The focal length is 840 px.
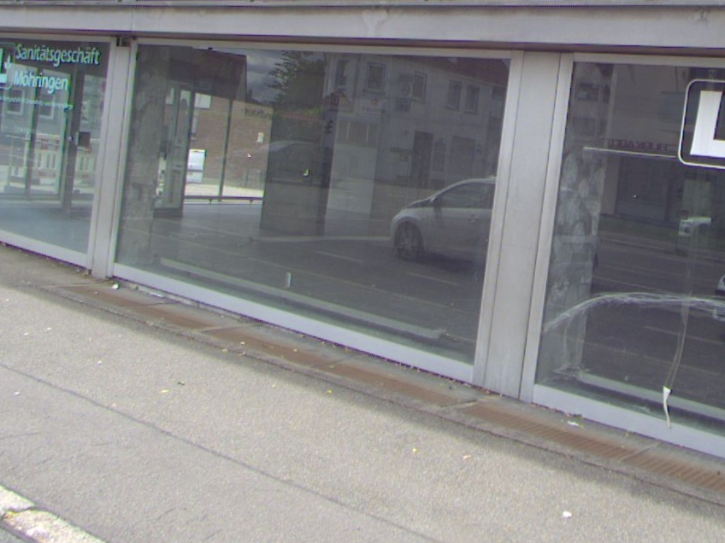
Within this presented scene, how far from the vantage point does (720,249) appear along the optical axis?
16.5m

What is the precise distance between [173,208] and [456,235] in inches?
188

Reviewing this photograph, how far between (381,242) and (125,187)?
504cm

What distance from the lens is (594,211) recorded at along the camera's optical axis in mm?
5842

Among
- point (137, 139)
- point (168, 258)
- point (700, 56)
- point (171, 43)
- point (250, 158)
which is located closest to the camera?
point (700, 56)

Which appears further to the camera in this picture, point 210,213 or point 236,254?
point 210,213

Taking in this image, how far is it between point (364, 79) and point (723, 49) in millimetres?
9202

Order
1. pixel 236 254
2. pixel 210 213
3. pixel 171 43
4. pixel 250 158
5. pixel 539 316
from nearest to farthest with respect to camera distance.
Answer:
pixel 539 316 → pixel 171 43 → pixel 236 254 → pixel 210 213 → pixel 250 158

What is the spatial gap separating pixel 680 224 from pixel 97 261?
11915 mm

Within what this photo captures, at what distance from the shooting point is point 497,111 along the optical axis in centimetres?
1211

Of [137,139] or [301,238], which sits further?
[301,238]

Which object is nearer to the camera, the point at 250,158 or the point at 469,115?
the point at 469,115

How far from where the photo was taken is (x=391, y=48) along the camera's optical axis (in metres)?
6.33

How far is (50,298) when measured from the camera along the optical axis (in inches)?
317

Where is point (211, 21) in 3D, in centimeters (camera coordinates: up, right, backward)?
(201, -123, -727)

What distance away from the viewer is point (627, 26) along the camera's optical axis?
15.2 feet

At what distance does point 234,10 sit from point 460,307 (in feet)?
11.1

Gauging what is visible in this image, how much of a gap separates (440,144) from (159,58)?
193 inches

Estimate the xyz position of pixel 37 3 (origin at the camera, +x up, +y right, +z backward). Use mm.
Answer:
(2621, -3209, -9159)

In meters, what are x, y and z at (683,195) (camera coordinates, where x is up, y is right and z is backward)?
(1.49, 6.64, -16.65)

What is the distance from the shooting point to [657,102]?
16632mm

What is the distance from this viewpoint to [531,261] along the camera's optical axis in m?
5.54

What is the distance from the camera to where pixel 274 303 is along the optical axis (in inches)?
295
